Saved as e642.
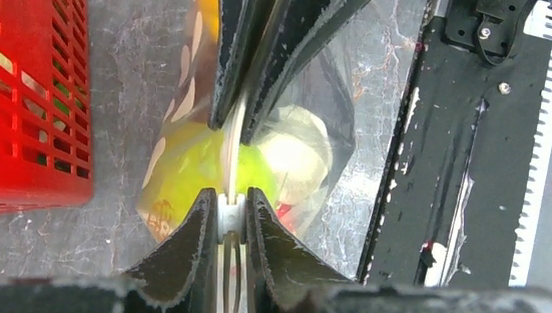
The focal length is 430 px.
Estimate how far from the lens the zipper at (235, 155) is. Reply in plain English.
Approximately 145 millimetres.

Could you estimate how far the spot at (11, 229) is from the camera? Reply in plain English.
367 millimetres, roughly.

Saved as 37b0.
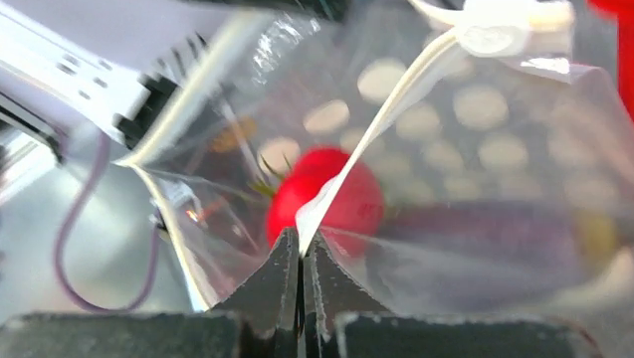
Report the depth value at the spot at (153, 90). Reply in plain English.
Roughly 399 millimetres from the viewpoint.

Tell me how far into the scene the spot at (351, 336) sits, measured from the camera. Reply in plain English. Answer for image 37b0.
Around 33 millimetres.

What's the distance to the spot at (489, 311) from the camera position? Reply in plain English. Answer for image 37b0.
Estimated at 321 millimetres.

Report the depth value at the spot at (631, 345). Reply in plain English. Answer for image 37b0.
Looks like 289 millimetres.

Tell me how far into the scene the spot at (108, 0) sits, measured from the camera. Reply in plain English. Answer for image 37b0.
I'd say 627 millimetres.

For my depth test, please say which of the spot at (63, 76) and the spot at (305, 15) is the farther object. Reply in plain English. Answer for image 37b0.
The spot at (63, 76) is more distant.

